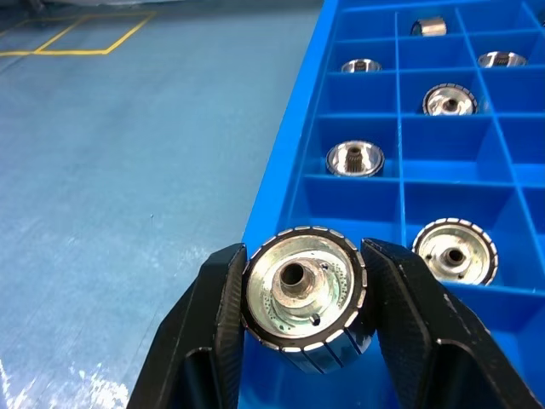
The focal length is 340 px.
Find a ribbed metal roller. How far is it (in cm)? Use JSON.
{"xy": [305, 279], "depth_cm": 8.8}
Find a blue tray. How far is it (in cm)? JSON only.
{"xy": [473, 168], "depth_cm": 21.8}
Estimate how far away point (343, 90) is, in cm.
24.8
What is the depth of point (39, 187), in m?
0.34
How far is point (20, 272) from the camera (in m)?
0.28
